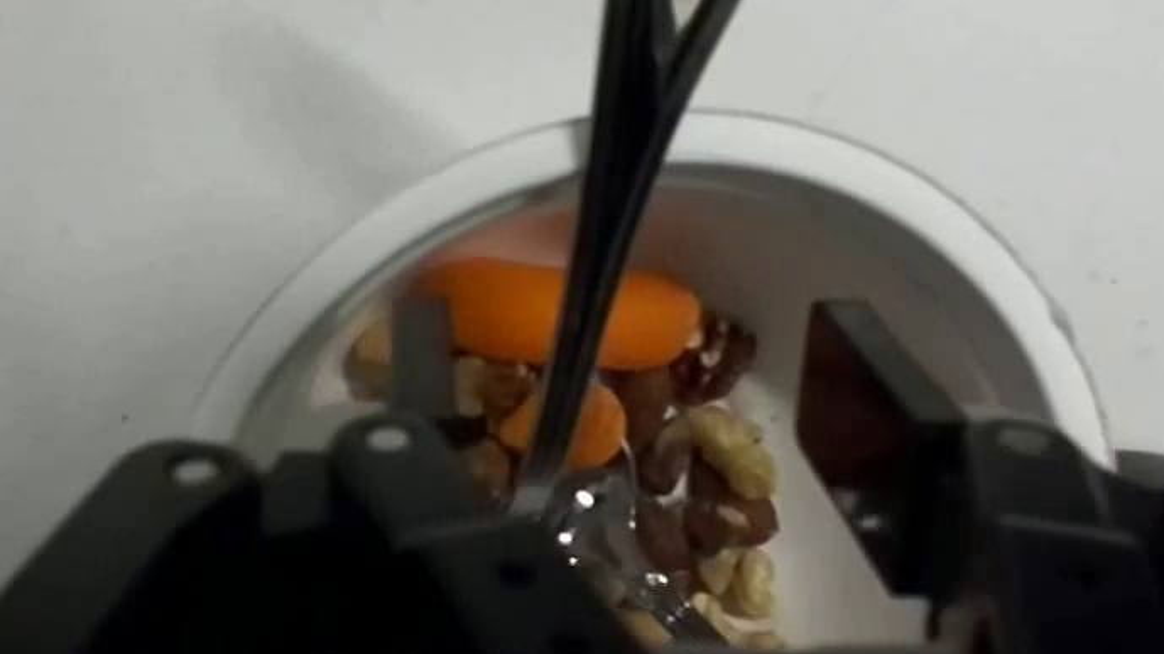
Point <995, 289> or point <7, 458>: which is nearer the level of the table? point <7, 458>
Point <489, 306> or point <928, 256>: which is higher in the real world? point <928, 256>
